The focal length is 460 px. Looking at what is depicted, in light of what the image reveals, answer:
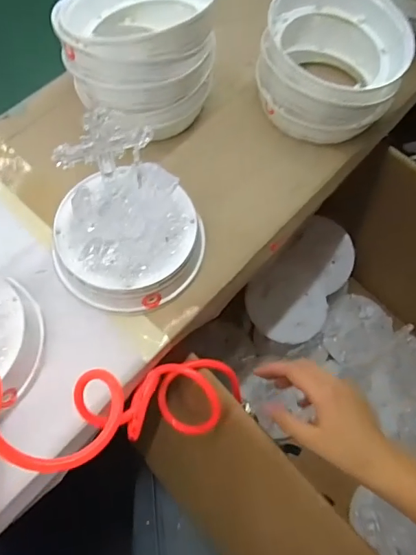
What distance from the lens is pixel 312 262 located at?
740 millimetres

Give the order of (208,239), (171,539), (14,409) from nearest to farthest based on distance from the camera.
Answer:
(14,409)
(208,239)
(171,539)

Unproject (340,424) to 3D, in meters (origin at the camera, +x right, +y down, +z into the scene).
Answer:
(0.114, 0.127, 0.402)

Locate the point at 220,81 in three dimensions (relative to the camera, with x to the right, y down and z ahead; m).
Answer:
(0.015, -0.244, 0.578)

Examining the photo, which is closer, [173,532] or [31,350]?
[31,350]

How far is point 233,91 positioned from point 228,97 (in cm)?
1.3

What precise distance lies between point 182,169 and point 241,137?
0.080 metres

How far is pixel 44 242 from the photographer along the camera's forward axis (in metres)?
0.467

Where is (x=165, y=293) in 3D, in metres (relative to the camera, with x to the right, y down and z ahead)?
(-0.040, 0.016, 0.439)

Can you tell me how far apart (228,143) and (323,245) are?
0.267m

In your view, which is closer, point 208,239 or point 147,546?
point 208,239

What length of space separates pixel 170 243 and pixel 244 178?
0.464 ft

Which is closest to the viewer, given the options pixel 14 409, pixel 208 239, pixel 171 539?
pixel 14 409

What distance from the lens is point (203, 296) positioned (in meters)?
0.458

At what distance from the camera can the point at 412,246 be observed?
0.759m

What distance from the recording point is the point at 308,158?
527 millimetres

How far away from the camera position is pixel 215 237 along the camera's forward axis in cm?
49.5

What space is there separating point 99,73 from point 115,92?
0.023m

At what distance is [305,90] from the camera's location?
476 millimetres

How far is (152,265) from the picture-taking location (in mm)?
429

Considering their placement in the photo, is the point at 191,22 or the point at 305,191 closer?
the point at 191,22

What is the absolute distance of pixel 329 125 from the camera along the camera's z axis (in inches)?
19.60

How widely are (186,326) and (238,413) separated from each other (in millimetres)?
111
